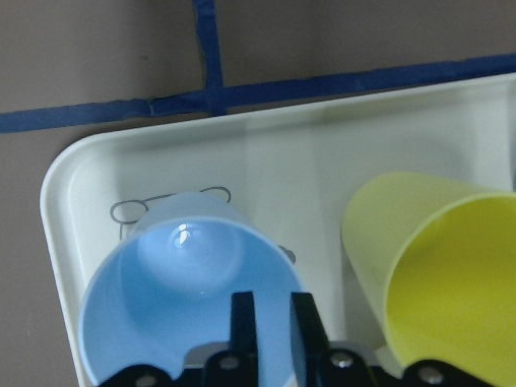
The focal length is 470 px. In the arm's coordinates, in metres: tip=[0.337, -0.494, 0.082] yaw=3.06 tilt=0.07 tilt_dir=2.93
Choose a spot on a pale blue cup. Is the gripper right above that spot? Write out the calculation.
Pale blue cup: at (156, 299)
Where the gripper would land: (255, 265)
Error right in the image ≈ -0.046 m
Error up in the image ≈ -0.014 m
Image right, in the arm's axes = (cos(yaw), sin(yaw)) = (cos(3.06), sin(3.06)) = (-0.997, 0.082)
Image up, in the arm's axes = (-sin(yaw), cos(yaw)) = (-0.082, -0.997)
Move = error right * image right + error up * image up = -0.046 * (-0.997, 0.082) + (-0.014) * (-0.082, -0.997) = (0.047, 0.010) m
Target = tip + move = (0.337, -0.494) + (0.047, 0.010) = (0.384, -0.484) m
Distance to move = sqrt(0.047^2 + 0.010^2) = 0.048 m
Lined up (within 0.02 m)? 0.048 >= 0.02, so no
